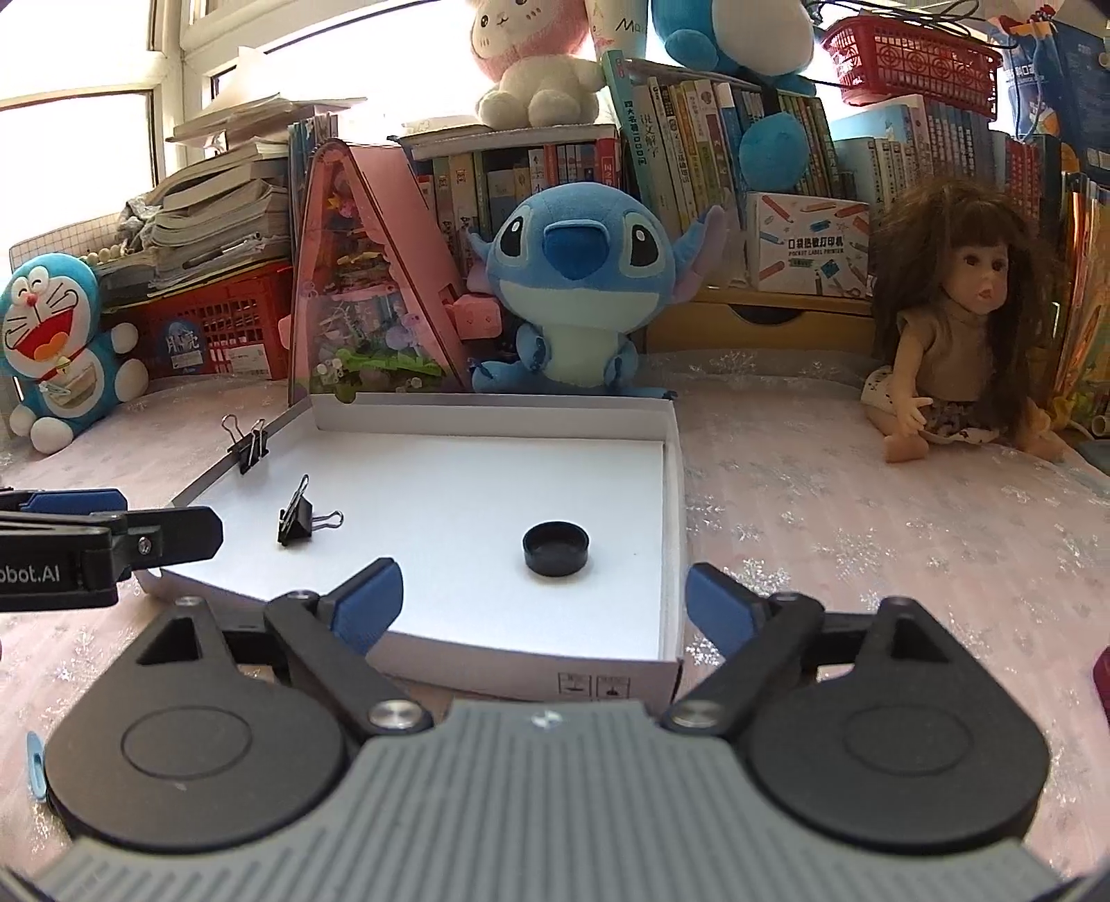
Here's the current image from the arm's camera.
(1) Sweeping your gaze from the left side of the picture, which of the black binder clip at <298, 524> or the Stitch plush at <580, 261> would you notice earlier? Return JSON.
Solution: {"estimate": "the black binder clip"}
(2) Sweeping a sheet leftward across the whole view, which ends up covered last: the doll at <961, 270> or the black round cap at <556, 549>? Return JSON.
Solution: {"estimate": "the black round cap"}
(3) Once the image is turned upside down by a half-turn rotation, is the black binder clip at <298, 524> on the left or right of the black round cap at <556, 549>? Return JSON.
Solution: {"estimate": "right"}
